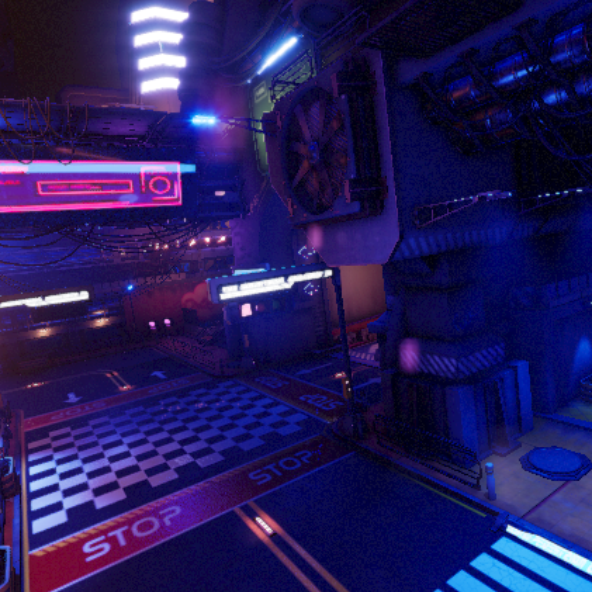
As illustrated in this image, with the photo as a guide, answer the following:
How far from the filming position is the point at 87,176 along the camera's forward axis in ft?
88.6

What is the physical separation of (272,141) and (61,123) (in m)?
13.0

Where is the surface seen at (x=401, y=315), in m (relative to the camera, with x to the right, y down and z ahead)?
(4.56, 0.83, 18.68)

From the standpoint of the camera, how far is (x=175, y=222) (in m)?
32.8

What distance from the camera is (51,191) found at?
2644 cm

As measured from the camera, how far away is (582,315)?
1824cm

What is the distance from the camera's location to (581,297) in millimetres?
18152

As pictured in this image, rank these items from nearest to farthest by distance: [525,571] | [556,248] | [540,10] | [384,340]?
[540,10] → [525,571] → [556,248] → [384,340]

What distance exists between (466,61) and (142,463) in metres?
18.9

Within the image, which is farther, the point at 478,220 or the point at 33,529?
the point at 33,529

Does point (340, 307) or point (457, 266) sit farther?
point (340, 307)

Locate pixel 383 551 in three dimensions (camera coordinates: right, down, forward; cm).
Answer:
(235, 670, 1170)

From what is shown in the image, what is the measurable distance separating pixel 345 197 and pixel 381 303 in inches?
1127

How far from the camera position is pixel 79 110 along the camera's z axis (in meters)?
23.0

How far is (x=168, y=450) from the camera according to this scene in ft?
68.3

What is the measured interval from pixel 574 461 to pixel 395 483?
5796 mm

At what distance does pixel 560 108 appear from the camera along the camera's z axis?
10448mm

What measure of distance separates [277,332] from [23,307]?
79.6 feet

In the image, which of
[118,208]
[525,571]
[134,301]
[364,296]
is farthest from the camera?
[134,301]

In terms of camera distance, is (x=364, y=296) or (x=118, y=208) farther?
(x=364, y=296)

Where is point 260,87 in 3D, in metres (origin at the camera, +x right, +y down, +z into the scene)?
(-1.90, -12.37, 27.01)

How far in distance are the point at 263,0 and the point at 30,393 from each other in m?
32.8

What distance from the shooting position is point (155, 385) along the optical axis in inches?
1269
